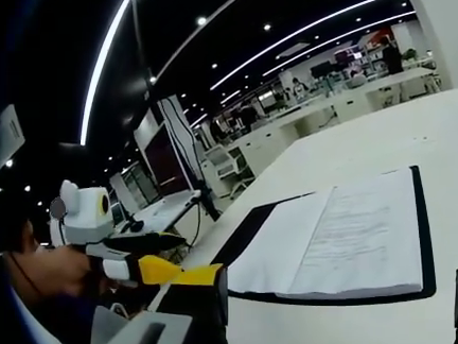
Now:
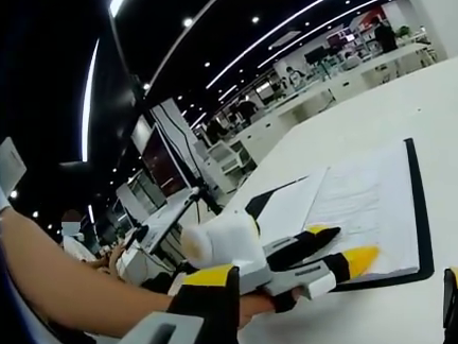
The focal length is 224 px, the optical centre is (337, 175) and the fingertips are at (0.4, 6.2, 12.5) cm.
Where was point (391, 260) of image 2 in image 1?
[396, 277]
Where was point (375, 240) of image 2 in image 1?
[381, 259]
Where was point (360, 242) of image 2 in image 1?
[367, 261]
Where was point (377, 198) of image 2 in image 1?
[384, 220]
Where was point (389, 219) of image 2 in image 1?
[395, 240]
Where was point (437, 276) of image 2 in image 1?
[438, 294]
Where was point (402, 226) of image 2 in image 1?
[407, 248]
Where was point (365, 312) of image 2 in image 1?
[370, 326]
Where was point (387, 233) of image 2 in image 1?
[393, 253]
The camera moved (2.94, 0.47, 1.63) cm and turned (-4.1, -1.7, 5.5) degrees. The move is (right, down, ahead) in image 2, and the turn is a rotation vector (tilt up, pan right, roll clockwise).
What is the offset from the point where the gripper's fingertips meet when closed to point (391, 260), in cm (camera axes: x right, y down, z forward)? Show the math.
Same point in image 1: (396, 277)
Lens distortion: too large to triangulate
Depth ≈ 22.7 cm
Right of the camera ≈ 5.9 cm
Down from the camera ≈ 9.1 cm
Offset = (right, down, depth) - fingertips = (5.9, 9.1, 22.7) - (0.4, 6.2, 12.5) = (5.5, 2.9, 10.2) cm
Would the fingertips close on that exact spot? no
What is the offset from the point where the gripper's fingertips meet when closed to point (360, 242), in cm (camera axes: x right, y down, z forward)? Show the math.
Same point in image 1: (367, 261)
Lens distortion: too large to triangulate
Depth ≈ 27.2 cm
Right of the camera ≈ 3.0 cm
Down from the camera ≈ 8.4 cm
Offset = (right, down, depth) - fingertips = (3.0, 8.4, 27.2) - (0.4, 6.2, 12.5) = (2.6, 2.2, 14.7) cm
Would the fingertips close on that exact spot? no
